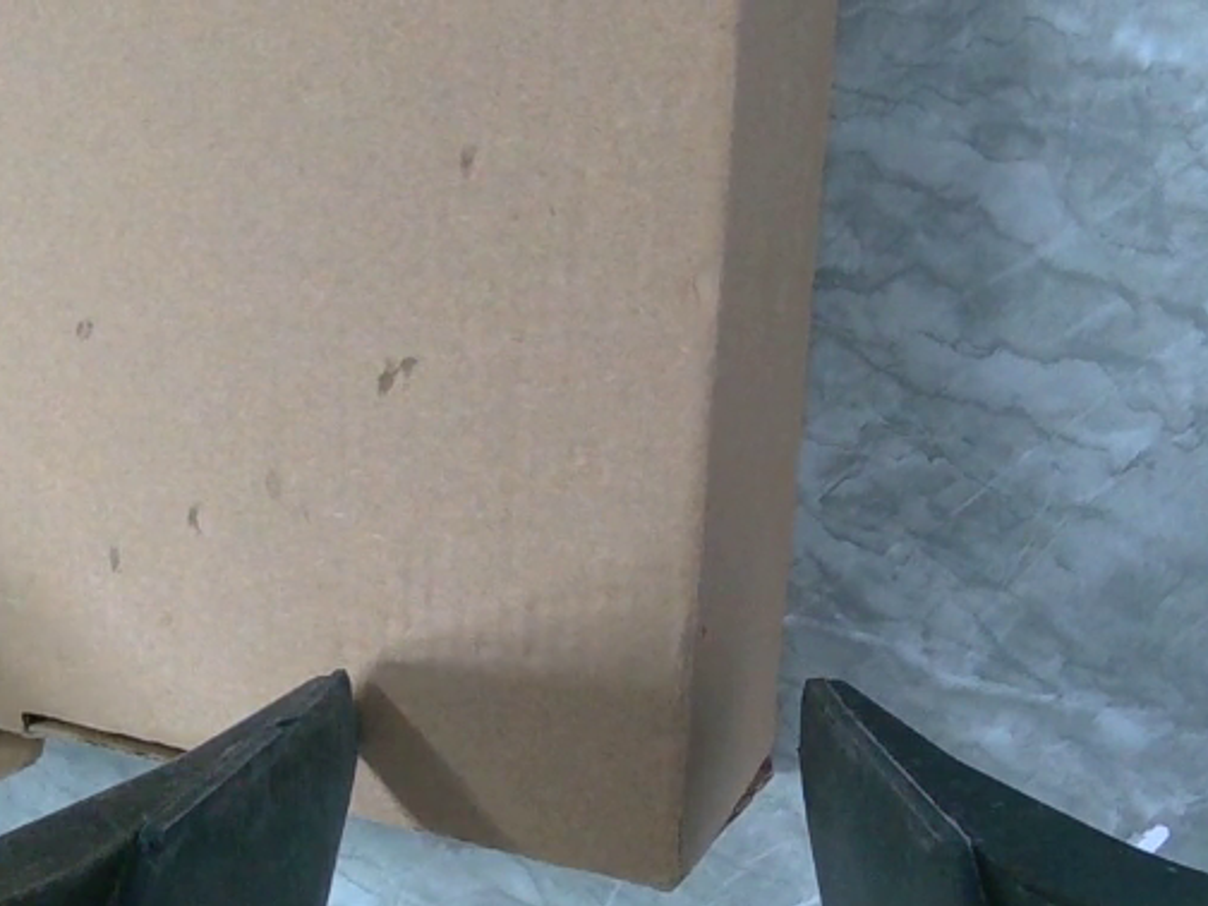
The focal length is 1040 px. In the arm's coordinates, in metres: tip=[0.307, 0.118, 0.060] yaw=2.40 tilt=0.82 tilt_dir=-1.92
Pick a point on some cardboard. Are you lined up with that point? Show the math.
Cardboard: pixel (286, 310)
Where the gripper would land, going straight down: (580, 701)
Offset right in the picture ≈ -0.040 m
Offset up in the picture ≈ 0.056 m
Picture right, in the arm's axes = (cos(yaw), sin(yaw)) = (cos(2.40), sin(2.40)) = (-0.737, 0.675)
Picture up, in the arm's axes = (-sin(yaw), cos(yaw)) = (-0.675, -0.737)
Move = offset right · picture right + offset up · picture up = -0.040 · (-0.737, 0.675) + 0.056 · (-0.675, -0.737) = (-0.008, -0.068) m
Goal = tip + move = (0.307, 0.118) + (-0.008, -0.068) = (0.299, 0.050) m
Distance to move = √((-0.008)² + (-0.068)²) = 0.068 m
Lined up (within 0.02 m)? 0.068 ≥ 0.02, so no
